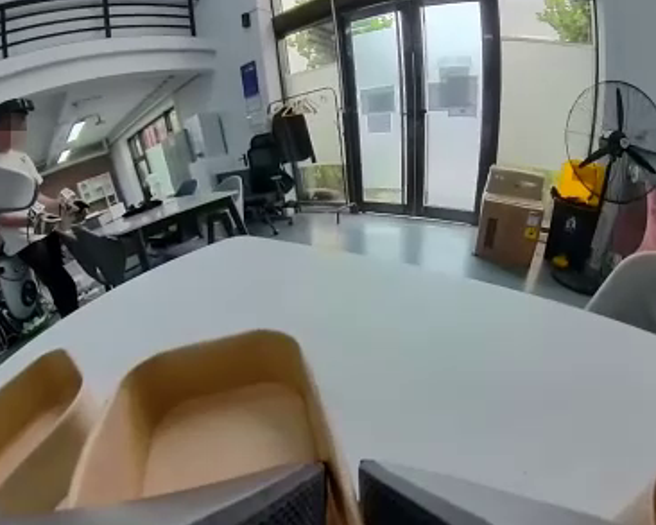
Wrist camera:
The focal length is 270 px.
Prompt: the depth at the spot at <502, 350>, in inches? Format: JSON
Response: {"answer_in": 7}

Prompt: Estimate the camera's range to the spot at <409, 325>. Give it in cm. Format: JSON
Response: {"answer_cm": 23}

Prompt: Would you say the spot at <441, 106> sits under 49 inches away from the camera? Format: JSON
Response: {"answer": false}

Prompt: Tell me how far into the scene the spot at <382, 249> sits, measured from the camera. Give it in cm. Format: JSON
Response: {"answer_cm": 246}

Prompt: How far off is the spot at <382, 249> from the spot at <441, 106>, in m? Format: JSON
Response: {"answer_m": 1.69}

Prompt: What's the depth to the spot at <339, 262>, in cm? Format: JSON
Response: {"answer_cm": 36}

